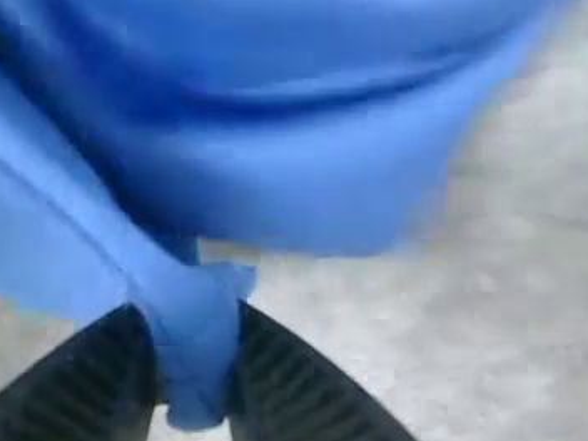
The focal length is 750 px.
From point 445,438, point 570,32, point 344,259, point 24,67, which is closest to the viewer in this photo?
point 24,67

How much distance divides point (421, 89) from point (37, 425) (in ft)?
0.293

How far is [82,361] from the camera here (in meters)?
0.112

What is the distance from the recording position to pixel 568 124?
0.533 ft

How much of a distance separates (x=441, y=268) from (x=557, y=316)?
31 mm

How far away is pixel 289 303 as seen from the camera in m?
0.179

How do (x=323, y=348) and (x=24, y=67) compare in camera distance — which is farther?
(x=323, y=348)

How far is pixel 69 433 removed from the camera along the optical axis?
96 millimetres

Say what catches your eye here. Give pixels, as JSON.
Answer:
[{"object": "blue shirt", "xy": [201, 69]}]

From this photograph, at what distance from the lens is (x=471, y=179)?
16.7 cm

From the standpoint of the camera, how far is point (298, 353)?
0.118 m

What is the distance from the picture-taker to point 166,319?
12.3cm

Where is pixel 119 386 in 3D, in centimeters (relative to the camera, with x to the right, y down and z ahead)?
(-2.5, 2.4, 10.9)

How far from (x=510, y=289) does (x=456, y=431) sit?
42 millimetres

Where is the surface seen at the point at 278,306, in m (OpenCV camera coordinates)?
(-0.004, 0.020, 0.179)

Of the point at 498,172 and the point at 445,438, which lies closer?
the point at 498,172

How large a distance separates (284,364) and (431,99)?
0.195ft

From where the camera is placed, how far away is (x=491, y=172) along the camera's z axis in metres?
0.167
